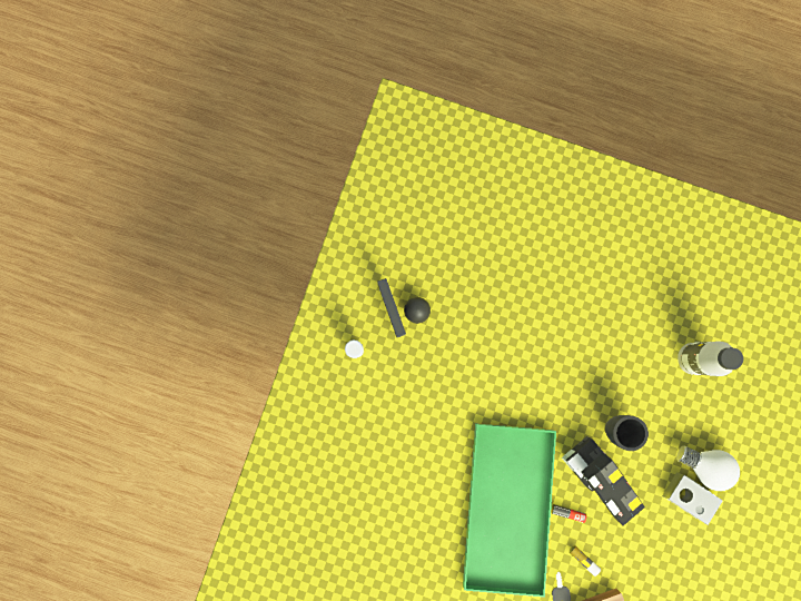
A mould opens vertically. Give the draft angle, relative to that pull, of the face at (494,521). Approximately 90°.
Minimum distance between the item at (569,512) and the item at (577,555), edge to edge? Approximately 3.5 centimeters.
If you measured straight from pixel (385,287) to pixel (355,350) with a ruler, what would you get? Approximately 9.9 centimeters.
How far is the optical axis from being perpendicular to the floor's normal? Approximately 86°.
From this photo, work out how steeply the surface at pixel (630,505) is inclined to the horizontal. Approximately 31°.
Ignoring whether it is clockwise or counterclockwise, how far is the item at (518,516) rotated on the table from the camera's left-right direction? Approximately 85°.
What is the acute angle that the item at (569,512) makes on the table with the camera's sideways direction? Approximately 16°.
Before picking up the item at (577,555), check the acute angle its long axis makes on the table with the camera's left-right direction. Approximately 42°.
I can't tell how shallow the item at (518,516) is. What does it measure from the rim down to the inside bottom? Approximately 2.0 centimeters.
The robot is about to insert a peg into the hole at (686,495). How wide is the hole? Approximately 2.1 centimeters.
